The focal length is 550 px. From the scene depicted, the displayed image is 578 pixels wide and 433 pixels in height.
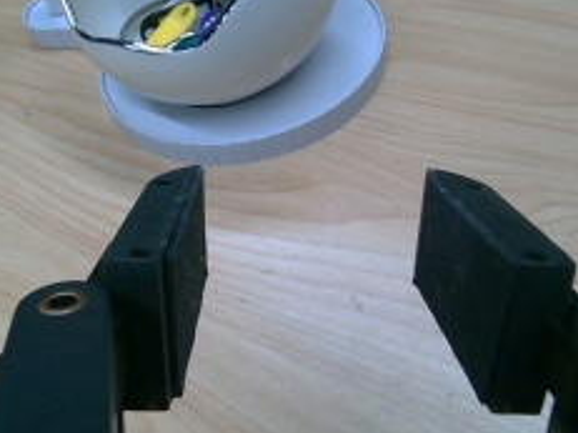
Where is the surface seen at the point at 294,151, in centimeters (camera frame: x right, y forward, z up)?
(0.2, 27.5, 3.3)

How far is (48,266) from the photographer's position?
254mm

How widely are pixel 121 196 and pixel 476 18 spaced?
22.7 cm

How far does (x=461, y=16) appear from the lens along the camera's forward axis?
0.322m

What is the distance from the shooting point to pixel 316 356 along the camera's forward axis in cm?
21.3

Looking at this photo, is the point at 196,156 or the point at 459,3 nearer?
the point at 196,156

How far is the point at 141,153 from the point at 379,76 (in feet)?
0.443

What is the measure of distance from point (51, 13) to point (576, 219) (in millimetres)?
342

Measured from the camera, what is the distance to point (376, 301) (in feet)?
0.730

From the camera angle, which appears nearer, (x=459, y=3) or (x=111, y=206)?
(x=111, y=206)

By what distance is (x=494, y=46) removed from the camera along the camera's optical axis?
30.2cm

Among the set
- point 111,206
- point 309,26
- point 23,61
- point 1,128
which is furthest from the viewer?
point 23,61

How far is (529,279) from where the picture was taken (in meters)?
0.074

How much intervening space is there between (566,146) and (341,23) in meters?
0.138

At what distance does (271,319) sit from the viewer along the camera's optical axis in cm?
22.4

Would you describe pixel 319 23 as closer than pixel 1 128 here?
Yes

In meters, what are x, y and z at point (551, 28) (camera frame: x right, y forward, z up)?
(0.147, 0.305, 0.106)

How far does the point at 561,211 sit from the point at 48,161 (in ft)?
0.848

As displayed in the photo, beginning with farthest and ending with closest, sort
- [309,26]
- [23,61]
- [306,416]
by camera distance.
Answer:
[23,61]
[309,26]
[306,416]

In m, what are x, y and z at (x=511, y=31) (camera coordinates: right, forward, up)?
(0.126, 0.308, 0.105)

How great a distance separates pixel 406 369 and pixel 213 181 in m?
0.128

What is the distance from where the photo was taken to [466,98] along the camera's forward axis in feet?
0.925

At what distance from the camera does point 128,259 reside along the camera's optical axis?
0.243ft
